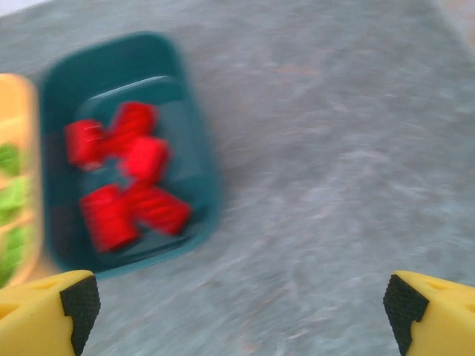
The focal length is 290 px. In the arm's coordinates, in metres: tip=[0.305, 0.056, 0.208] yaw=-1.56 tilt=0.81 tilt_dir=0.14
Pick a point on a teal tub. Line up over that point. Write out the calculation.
Teal tub: at (111, 70)
Where the gripper would land: (269, 281)
Offset right in the picture ~ -0.174 m
Offset up in the picture ~ 0.233 m
Picture right, in the arm's axes = (cos(yaw), sin(yaw)) = (cos(-1.56), sin(-1.56)) = (0.011, -1.000)
Picture up, in the arm's axes = (-sin(yaw), cos(yaw)) = (1.000, 0.011)
Move = offset right * picture right + offset up * picture up = -0.174 * (0.011, -1.000) + 0.233 * (1.000, 0.011) = (0.231, 0.177) m
New position = tip + move = (0.305, 0.056) + (0.231, 0.177) = (0.536, 0.233) m
Distance to move = sqrt(0.231**2 + 0.177**2) = 0.291 m
Lined up to begin with (within 0.02 m)? 0.291 >= 0.02, so no
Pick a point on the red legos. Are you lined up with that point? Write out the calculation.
Red legos: at (111, 216)
Where the gripper would land: (269, 281)
Offset right in the picture ~ -0.155 m
Offset up in the picture ~ 0.062 m
Picture right, in the arm's axes = (cos(yaw), sin(yaw)) = (cos(-1.56), sin(-1.56)) = (0.011, -1.000)
Picture up, in the arm's axes = (-sin(yaw), cos(yaw)) = (1.000, 0.011)
Move = offset right * picture right + offset up * picture up = -0.155 * (0.011, -1.000) + 0.062 * (1.000, 0.011) = (0.060, 0.156) m
New position = tip + move = (0.305, 0.056) + (0.060, 0.156) = (0.365, 0.212) m
Distance to move = sqrt(0.060**2 + 0.156**2) = 0.167 m
Lined up (within 0.02 m)? 0.167 >= 0.02, so no
